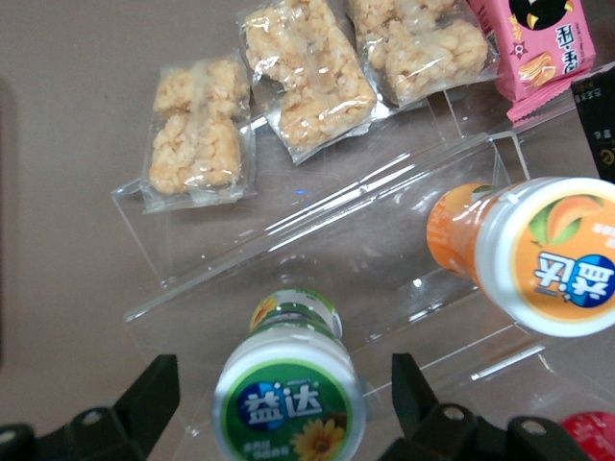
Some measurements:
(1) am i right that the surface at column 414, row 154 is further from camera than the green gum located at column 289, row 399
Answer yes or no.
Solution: yes
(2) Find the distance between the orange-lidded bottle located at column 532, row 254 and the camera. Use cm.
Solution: I'd estimate 12.1 cm.
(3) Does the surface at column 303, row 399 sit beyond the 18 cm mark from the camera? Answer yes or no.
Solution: no
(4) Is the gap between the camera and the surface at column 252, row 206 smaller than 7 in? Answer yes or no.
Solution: no
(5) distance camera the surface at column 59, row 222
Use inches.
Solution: About 11.6 in from the camera.
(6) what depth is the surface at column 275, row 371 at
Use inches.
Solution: Close to 4.9 in.
